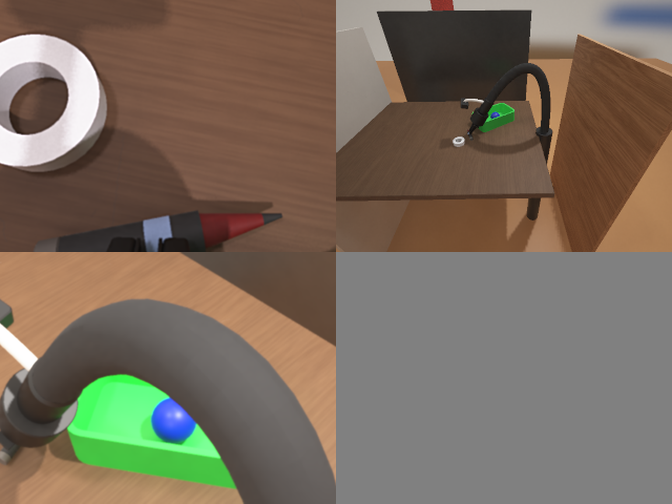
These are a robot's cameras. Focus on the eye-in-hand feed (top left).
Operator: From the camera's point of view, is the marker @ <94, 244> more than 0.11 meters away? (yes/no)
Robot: yes
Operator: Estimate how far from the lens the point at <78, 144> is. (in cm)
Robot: 16.5
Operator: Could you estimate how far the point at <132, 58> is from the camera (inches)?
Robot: 7.5
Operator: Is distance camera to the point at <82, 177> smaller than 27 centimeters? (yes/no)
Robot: yes
